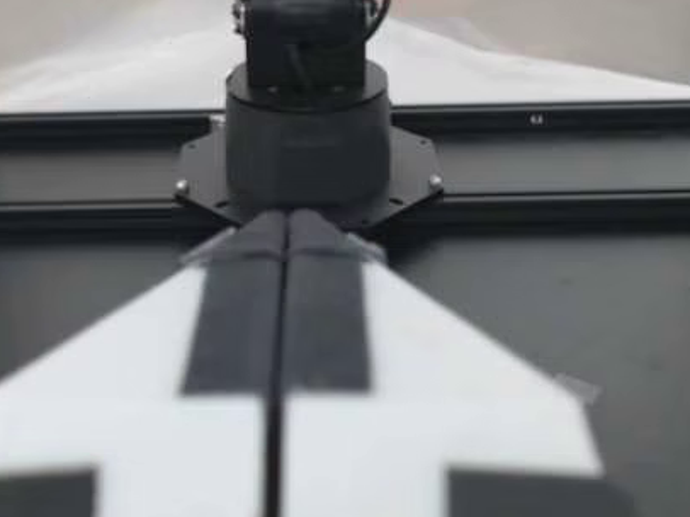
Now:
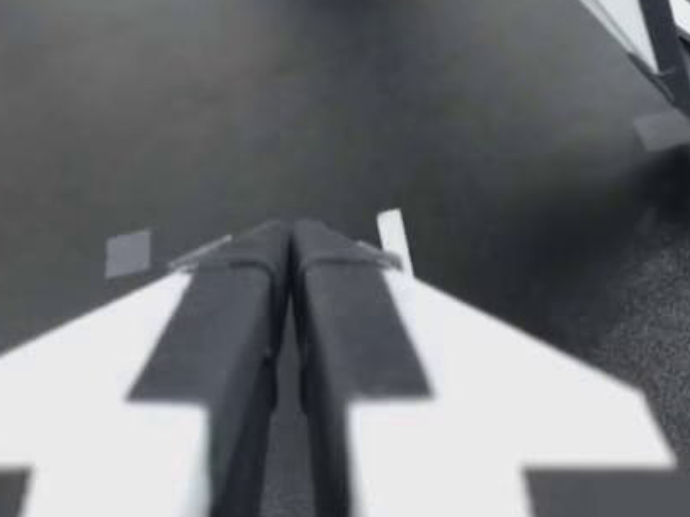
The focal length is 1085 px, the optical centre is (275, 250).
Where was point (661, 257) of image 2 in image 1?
out of view
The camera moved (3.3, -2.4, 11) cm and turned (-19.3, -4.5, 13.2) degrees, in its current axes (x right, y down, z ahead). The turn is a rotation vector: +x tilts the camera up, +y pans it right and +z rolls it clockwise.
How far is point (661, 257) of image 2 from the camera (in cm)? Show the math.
Same point in image 1: out of view, so can't triangulate
Estimated depth ≈ 36.7 cm
